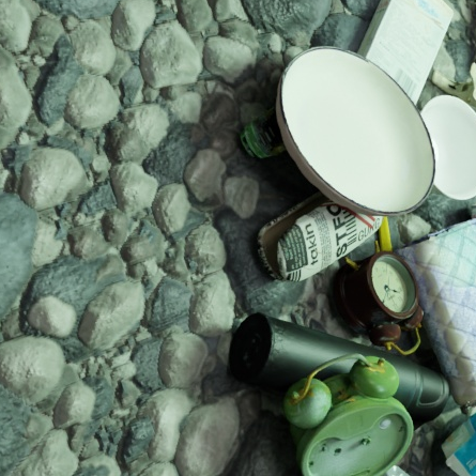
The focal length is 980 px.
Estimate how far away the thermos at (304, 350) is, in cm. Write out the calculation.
Edges: (231, 343), (452, 406)
Physical span across the view ≈ 23.2 cm
Span in the image = √((452 - 231)² + (406 - 343)²) = 230 px
Distance = focal length · physical span / span in the image = 980 · 23.2 / 230 = 98.9 cm
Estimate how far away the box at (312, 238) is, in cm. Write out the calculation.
Edges: (273, 277), (376, 216)
Physical span across the view ≈ 12.3 cm
Span in the image = √((376 - 273)² + (277 - 216)²) = 120 px
Distance = focal length · physical span / span in the image = 980 · 12.3 / 120 = 100.5 cm
